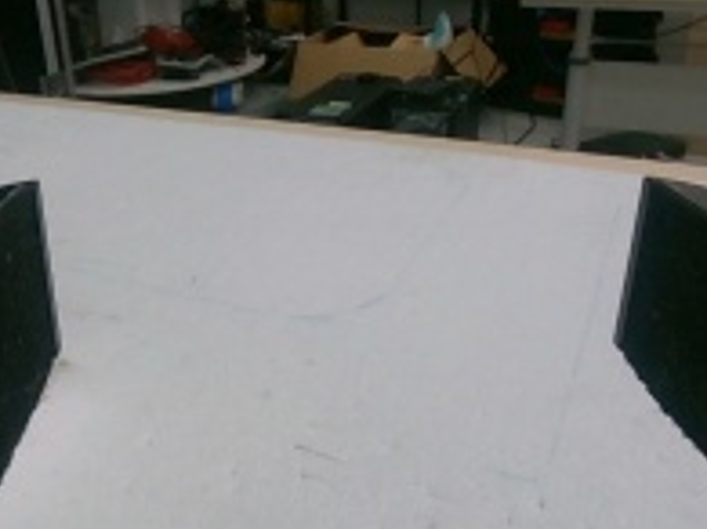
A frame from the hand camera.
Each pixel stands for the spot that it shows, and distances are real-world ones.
Prompt: What distance is there between point 172,48 and point 407,190?
Response: Around 2968 mm.

Prompt: What distance is there between point 266,429 and point 679,114?
Response: Around 1706 mm.

Prompt: What distance is there between point 614,407 and point 382,81?
Response: Around 1756 mm.

Prompt: camera to point 679,114 distance pls
Response: The depth is 1736 mm.

Prompt: How far away does point 266,429 sit from the point where this was shot?
Response: Approximately 228 mm.

Prompt: What's the distance to point 513,295 from the camera position?
Response: 301 mm from the camera.

Prompt: How far does the camera sit from point 614,407?
Response: Its depth is about 240 mm.

Prompt: Can you tell how far point 172,48 is from the camera?
Response: Maybe 3140 mm.

